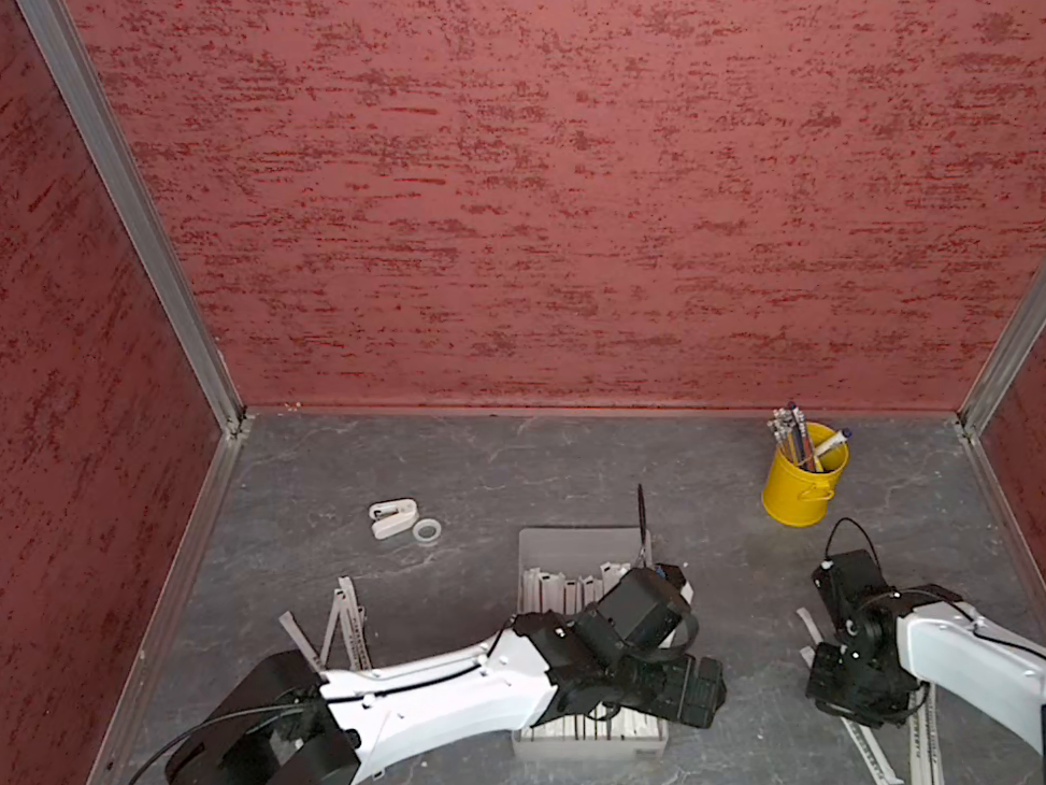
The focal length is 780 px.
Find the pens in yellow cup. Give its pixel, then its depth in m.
(787, 422), 0.978 m
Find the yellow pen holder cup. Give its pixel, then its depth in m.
(796, 496), 1.051 m
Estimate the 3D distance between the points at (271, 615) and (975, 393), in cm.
109.5
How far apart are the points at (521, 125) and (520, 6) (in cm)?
12.5
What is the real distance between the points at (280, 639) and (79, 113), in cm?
64.9
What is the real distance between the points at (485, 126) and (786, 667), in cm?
74.4
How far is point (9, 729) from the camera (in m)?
0.781
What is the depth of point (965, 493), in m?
1.147
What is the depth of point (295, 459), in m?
1.175
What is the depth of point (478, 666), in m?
0.560
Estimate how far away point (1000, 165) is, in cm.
95.1
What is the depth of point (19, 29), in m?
0.797
